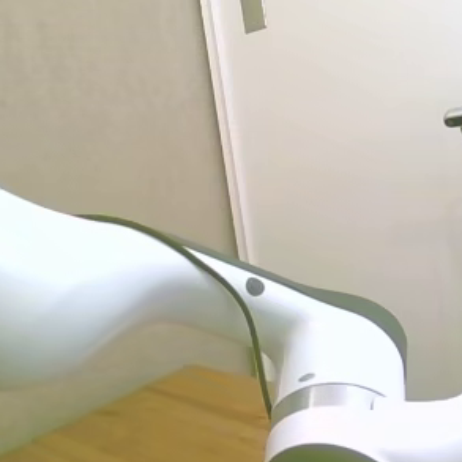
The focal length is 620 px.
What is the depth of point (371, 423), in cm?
37.7
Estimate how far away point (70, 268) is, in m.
0.332
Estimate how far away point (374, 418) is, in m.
0.380
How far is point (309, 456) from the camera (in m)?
0.366
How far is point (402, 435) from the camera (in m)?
0.374
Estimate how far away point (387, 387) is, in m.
0.412
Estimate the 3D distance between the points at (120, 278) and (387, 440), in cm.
18.6
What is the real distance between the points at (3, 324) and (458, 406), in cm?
26.6
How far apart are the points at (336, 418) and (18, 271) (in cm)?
19.9
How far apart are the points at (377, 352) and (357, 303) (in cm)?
4.7
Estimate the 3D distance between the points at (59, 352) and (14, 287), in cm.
4.5
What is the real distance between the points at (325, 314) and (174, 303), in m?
0.109
